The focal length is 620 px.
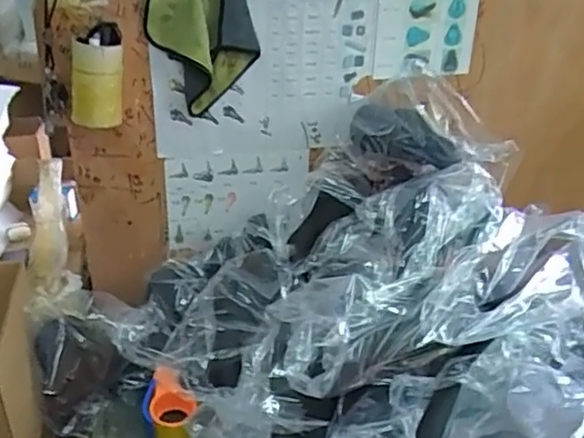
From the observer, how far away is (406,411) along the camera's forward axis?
0.76 metres

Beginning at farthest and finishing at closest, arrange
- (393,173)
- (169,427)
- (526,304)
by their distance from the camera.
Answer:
(393,173)
(169,427)
(526,304)

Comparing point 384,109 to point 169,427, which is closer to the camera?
point 169,427

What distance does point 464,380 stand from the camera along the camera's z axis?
72.7cm

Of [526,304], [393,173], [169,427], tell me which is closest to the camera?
[526,304]

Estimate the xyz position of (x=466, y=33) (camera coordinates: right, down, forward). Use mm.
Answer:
(347, -367, 1247)

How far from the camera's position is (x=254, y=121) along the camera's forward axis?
117.6 centimetres

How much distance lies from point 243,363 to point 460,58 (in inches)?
31.36

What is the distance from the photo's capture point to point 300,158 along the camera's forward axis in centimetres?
122.8

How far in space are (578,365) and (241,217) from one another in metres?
0.69

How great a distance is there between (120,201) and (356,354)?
612 millimetres

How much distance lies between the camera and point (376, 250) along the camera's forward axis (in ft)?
3.39

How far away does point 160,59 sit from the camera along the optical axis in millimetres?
1072

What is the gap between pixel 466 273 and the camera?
78.3 cm

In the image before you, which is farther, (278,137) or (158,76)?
(278,137)

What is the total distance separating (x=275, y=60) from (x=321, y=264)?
0.38 meters

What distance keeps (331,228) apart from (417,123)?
0.751 ft

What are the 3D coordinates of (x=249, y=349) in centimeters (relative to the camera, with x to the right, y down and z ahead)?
(-6.5, 19.8, 92.9)

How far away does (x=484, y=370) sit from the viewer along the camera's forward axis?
0.72 m

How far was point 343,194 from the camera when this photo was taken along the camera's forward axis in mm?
1092

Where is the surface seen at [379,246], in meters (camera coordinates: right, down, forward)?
(0.147, 0.047, 1.043)

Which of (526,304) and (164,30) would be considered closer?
(526,304)

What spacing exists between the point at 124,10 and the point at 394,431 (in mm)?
796
